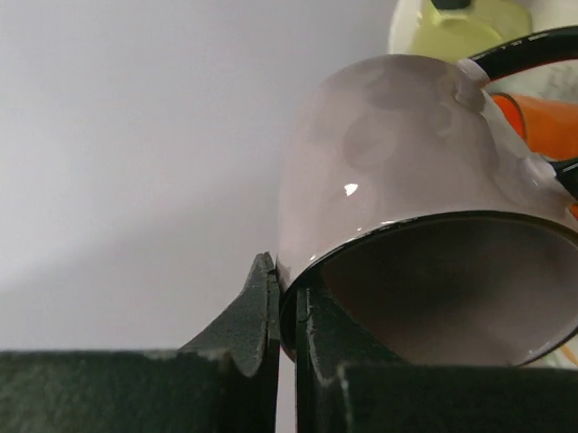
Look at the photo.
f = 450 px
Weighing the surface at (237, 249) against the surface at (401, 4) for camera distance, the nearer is the surface at (401, 4).
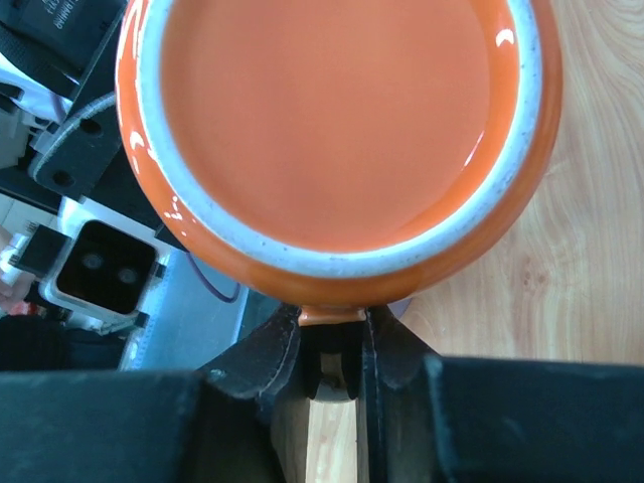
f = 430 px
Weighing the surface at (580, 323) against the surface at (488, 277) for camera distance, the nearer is the surface at (580, 323).
